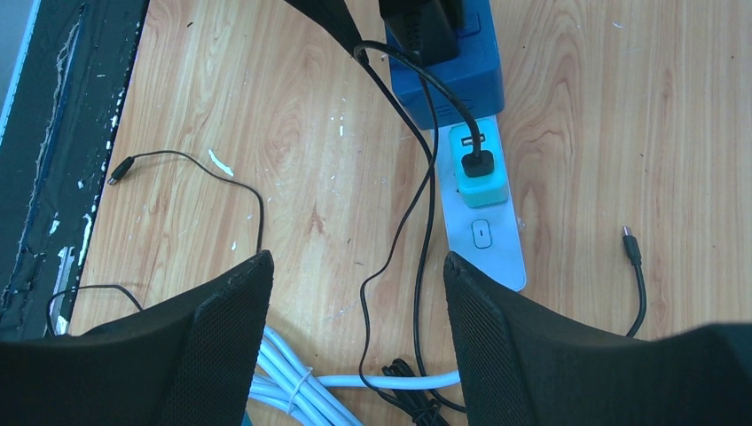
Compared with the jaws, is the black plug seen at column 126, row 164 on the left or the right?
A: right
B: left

B: left

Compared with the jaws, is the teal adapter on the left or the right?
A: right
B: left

A: right

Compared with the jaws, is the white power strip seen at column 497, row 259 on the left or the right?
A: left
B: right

B: right

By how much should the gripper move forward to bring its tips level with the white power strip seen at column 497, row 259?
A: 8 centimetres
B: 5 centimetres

B: 5 centimetres

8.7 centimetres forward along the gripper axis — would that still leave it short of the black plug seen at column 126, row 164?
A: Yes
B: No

A: Yes

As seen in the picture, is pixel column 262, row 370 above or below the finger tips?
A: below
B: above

A: below

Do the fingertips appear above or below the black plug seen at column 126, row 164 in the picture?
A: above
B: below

B: below

